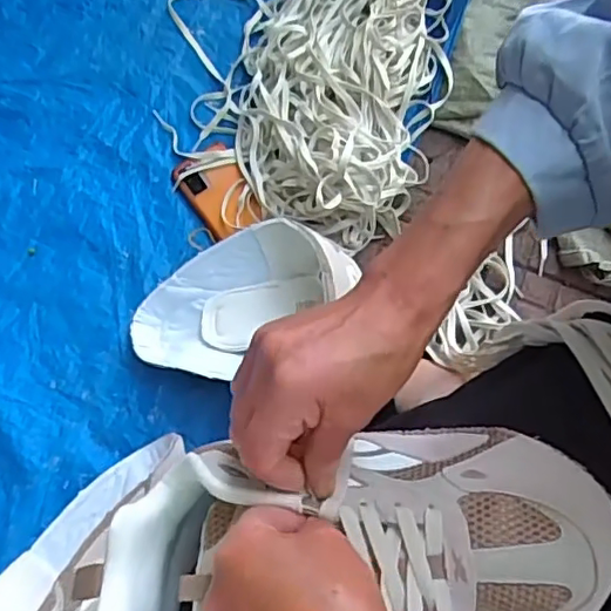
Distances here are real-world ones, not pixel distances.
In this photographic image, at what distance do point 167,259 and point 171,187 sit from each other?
0.093 metres

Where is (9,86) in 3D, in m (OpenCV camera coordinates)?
(-0.378, -0.283, 0.827)

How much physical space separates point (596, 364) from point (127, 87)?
2.234 ft

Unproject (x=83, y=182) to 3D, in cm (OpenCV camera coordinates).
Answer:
(-26.8, -15.1, 79.1)

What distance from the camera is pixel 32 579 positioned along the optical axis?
67.3 centimetres

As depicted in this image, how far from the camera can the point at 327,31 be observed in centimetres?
78.5

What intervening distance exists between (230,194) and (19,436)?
0.349m

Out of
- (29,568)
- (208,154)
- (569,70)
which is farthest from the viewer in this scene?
(208,154)

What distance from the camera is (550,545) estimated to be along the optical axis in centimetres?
31.8

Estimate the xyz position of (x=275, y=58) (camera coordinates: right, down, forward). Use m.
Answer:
(-0.037, -0.306, 0.790)

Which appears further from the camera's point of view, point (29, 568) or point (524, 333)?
point (29, 568)

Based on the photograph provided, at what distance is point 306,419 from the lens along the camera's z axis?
289 millimetres

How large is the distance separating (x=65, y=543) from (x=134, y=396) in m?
0.156

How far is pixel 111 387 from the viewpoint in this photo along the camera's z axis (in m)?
0.730

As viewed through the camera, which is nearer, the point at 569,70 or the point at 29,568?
the point at 569,70

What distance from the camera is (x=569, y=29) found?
0.307 m

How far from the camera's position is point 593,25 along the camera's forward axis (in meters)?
0.304

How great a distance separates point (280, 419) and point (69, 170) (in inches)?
24.16

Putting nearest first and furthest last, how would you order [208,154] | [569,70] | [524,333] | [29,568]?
[569,70] < [524,333] < [29,568] < [208,154]

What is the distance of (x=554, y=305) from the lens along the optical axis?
30.46 inches

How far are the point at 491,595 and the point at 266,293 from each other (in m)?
0.465

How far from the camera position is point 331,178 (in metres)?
0.694
